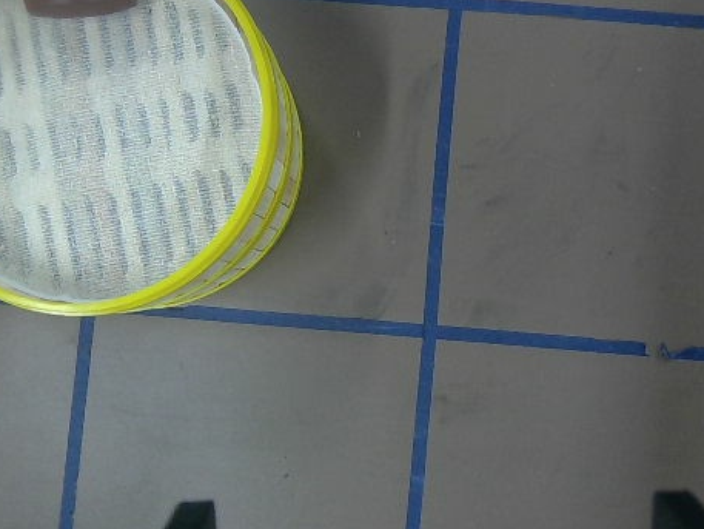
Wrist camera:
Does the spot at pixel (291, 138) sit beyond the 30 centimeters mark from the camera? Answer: yes
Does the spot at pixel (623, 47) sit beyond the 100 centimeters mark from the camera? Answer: no
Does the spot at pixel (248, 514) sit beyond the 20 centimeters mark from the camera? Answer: yes
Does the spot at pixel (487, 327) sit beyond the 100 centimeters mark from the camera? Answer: no
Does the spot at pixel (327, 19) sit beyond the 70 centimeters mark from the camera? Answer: no
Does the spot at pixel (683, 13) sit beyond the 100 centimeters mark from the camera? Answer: no
